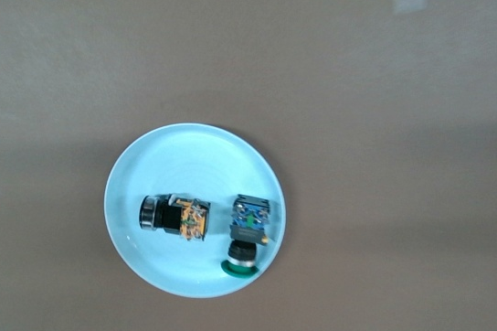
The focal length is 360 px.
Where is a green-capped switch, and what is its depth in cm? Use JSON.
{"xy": [247, 234], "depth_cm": 34.4}
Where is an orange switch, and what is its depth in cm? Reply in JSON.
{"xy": [174, 217], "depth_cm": 34.8}
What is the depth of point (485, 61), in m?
0.301
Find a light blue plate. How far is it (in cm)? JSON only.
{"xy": [193, 152], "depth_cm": 35.3}
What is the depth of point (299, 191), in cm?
35.5
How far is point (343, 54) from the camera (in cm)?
31.2
